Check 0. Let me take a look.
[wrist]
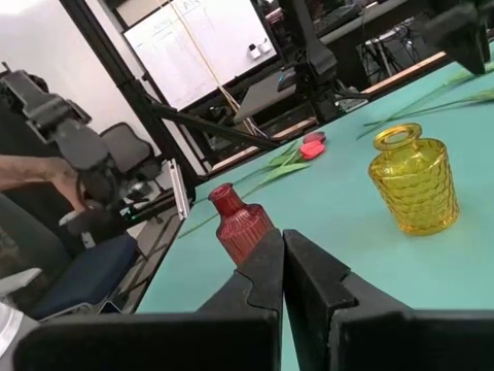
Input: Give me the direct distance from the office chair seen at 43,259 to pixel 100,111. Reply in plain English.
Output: Roughly 1.95 metres in a straight line.
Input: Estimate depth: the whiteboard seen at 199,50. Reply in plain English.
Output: 3.18 metres, roughly.
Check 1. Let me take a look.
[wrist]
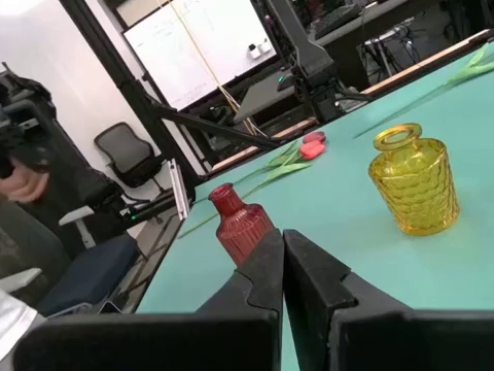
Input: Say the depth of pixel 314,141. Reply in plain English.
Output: It's roughly 0.64 metres from the lens.
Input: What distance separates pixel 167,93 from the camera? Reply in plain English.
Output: About 3.37 metres.
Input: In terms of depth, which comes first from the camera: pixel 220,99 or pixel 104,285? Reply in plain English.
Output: Pixel 104,285.
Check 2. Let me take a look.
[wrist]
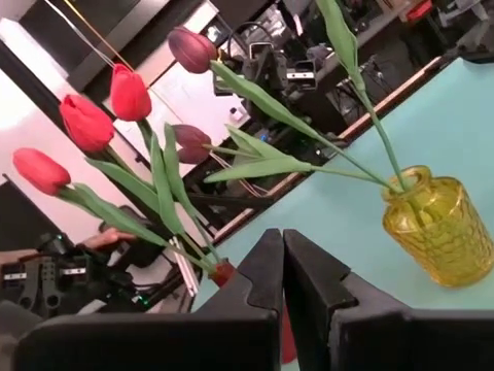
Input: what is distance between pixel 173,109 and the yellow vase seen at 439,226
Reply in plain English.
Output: Just about 3.29 metres.
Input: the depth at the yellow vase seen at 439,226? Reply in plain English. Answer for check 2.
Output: About 0.25 metres from the camera.
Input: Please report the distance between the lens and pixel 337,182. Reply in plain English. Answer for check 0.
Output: 0.50 metres, roughly.
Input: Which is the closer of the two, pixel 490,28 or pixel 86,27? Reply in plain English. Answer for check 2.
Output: Looks like pixel 490,28.
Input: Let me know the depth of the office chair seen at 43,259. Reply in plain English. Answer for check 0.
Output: 1.95 metres, roughly.
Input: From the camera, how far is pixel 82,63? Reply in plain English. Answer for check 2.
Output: 3.51 metres from the camera.
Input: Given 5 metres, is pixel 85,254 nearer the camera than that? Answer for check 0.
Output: yes
